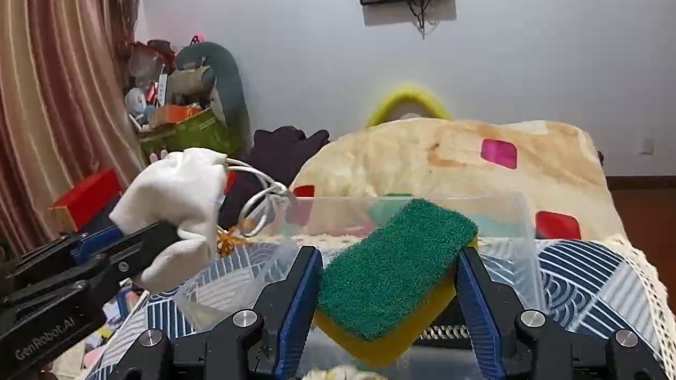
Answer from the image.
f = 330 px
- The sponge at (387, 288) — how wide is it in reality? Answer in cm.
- 4.0 centimetres
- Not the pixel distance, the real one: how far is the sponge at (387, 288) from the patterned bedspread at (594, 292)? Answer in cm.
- 20.2 centimetres
